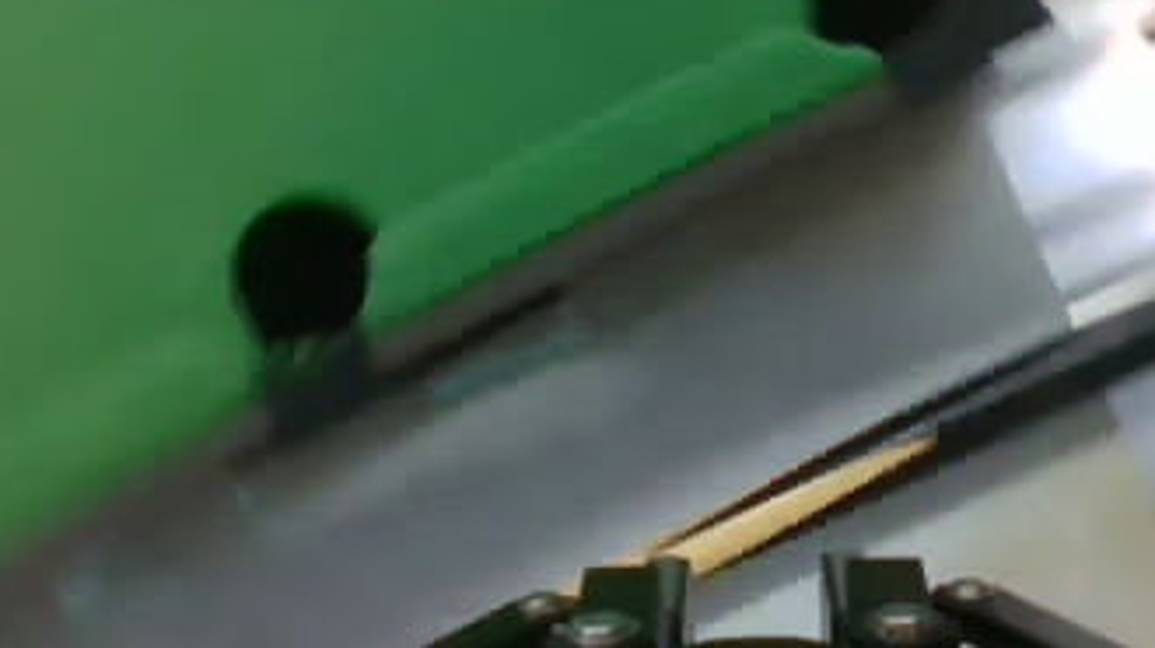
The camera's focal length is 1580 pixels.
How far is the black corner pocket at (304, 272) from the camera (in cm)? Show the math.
Real span ≈ 3.2 cm
Endpoints: (304, 197), (304, 338)
Span in pixels = 338 - 197 = 141 px
Distance = focal length × real span / span in pixels = 1580 × 3.2 / 141 = 35.9 cm
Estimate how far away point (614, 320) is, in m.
0.41
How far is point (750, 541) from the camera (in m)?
0.40
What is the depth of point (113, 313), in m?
0.36
